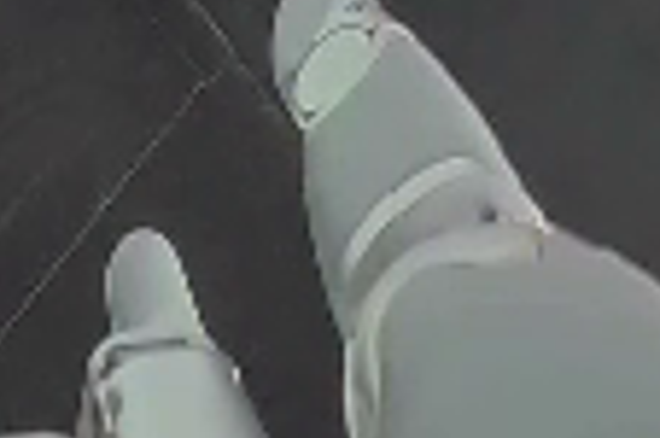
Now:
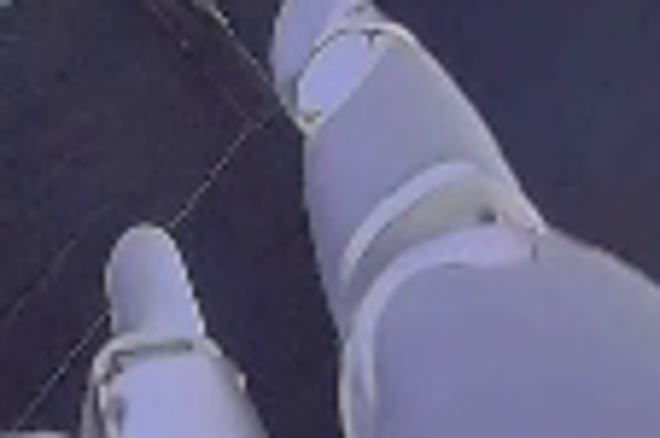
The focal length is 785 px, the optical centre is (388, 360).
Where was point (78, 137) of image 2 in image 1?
[27, 90]
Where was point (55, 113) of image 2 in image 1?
[3, 66]
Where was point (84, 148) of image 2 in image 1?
[33, 102]
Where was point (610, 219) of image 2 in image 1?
[563, 183]
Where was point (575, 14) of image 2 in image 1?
out of view
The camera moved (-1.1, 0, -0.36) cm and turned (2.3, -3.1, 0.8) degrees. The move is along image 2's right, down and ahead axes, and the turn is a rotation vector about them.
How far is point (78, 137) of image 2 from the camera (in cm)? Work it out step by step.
Match in image 1: (27, 90)
Lens distortion: too large to triangulate
Estimated depth ≈ 79.4 cm
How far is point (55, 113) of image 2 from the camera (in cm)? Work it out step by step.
Match in image 1: (3, 66)
Lens distortion: too large to triangulate
Estimated depth ≈ 77.5 cm
